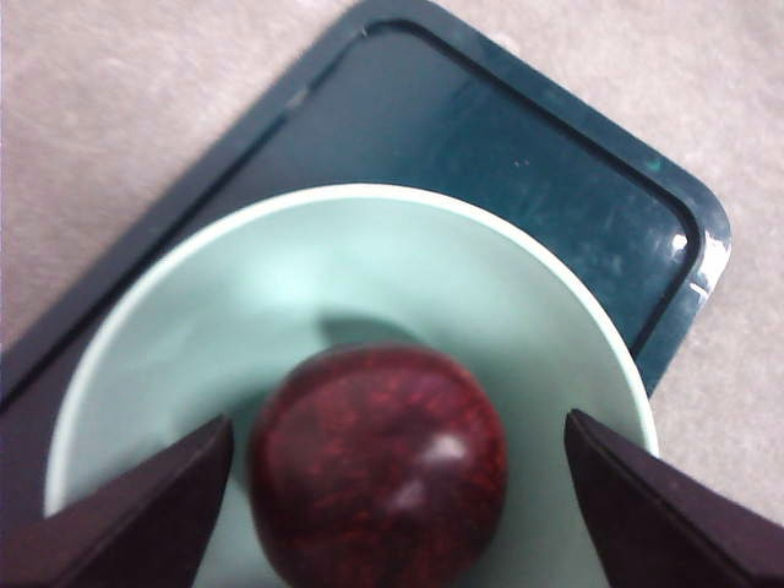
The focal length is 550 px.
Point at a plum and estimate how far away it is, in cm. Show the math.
Position in the image: (381, 471)
Opposite edges: (250, 467), (506, 467)
Size in the image = 506 - 250 = 256 px
Actual size ≈ 5.2 cm
Distance = focal length * actual size / size in the image = 550 * 5.2 / 256 = 11.2 cm
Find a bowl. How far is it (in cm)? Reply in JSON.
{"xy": [185, 332], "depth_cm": 13.3}
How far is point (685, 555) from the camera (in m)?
0.079
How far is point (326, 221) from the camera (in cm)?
13.8
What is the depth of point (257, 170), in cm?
19.1
